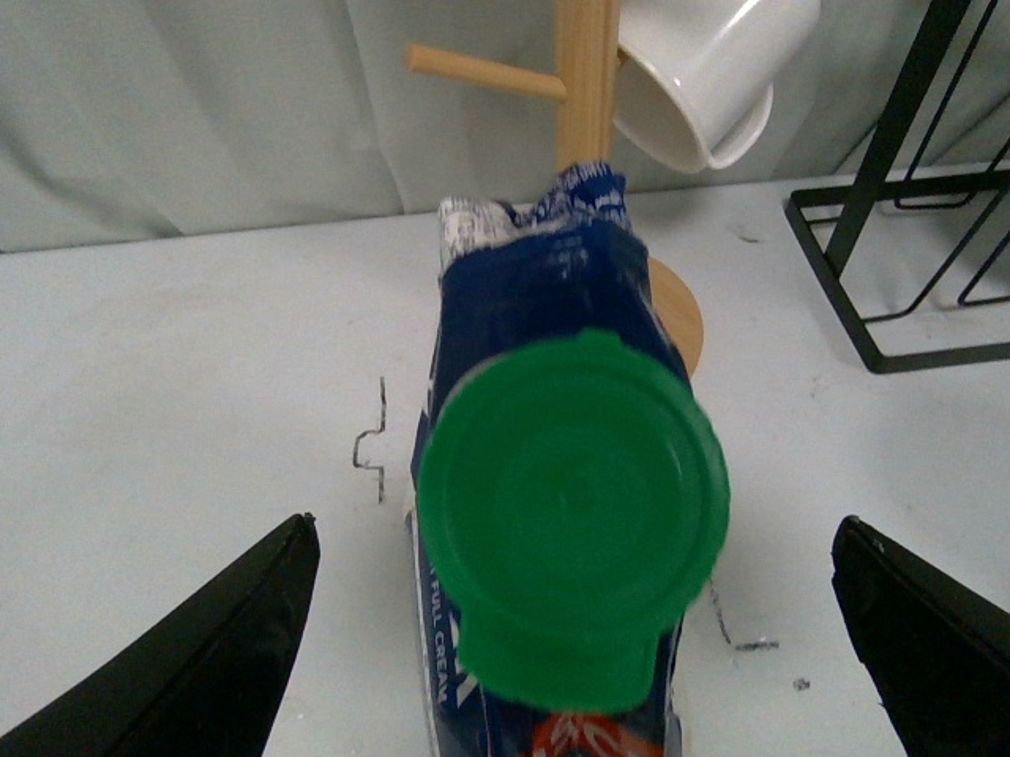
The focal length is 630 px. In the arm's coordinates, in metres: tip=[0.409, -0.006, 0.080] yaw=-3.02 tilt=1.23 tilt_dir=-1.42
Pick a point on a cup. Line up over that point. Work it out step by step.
Cup: at (703, 59)
Spot straight below the gripper: (551, 741)
Offset right in the picture ~ 0.057 m
Offset up in the picture ~ 0.174 m
Picture right, in the arm's axes = (cos(yaw), sin(yaw)) = (cos(-3.02), sin(-3.02)) = (-0.993, -0.121)
Picture up, in the arm's axes = (-sin(yaw), cos(yaw)) = (0.121, -0.993)
Move = offset right * picture right + offset up * picture up = 0.057 * (-0.993, -0.121) + 0.174 * (0.121, -0.993) = (-0.036, -0.180) m
New position = tip + move = (0.409, -0.006) + (-0.036, -0.180) = (0.373, -0.186) m
Distance to move = sqrt((-0.036)**2 + (-0.180)**2) = 0.184 m
Lined up before the move (within 0.02 m)? 0.184 >= 0.02, so no
